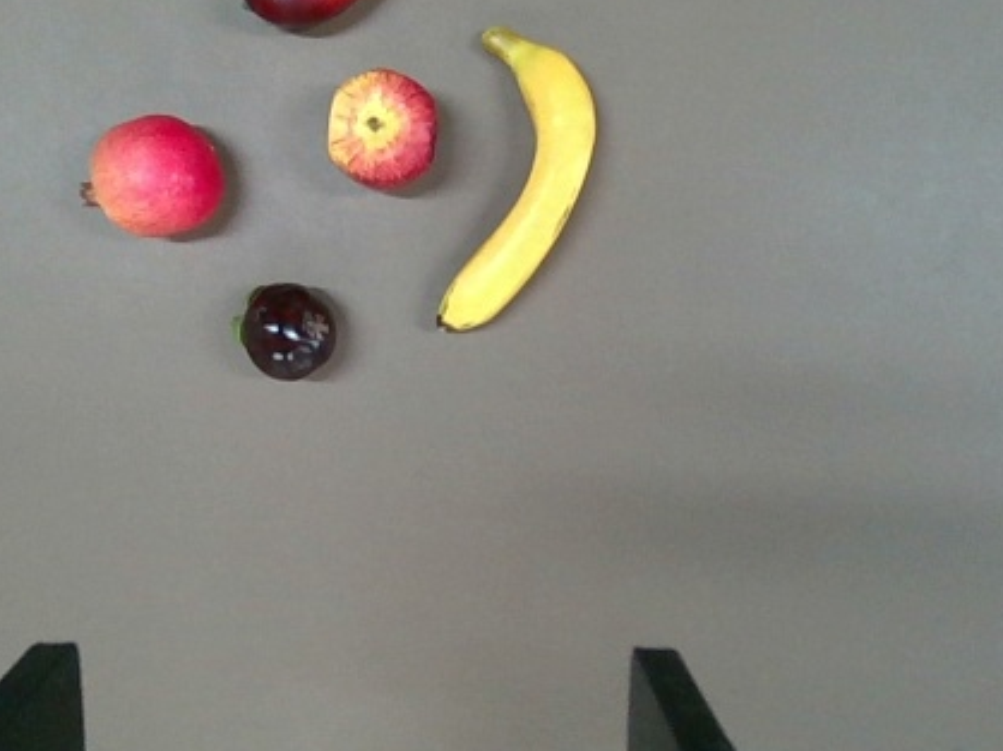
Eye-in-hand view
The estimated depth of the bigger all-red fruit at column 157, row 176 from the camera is 55.1cm.
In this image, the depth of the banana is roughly 56.1cm.
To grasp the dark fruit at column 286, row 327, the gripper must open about 6.1cm.
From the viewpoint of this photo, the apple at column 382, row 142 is 54.0cm away.
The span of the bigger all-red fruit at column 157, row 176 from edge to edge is 7.7cm.
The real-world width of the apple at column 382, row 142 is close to 6.1cm.
